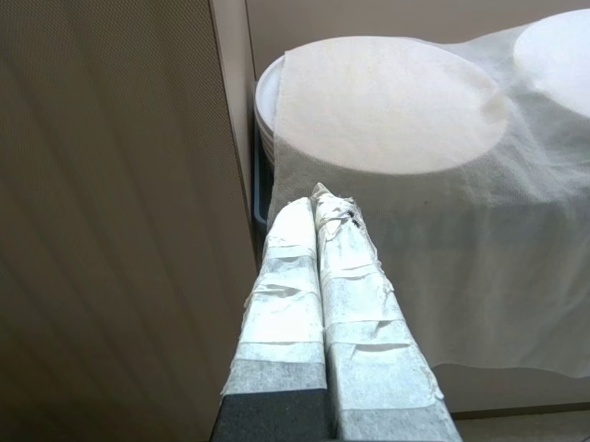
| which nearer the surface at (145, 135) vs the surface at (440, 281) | the surface at (145, 135) |
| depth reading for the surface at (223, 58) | 0.27 m |
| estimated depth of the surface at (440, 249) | 0.41 m |
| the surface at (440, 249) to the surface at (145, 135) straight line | 0.26 m |
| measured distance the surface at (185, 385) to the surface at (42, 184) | 0.31 m |
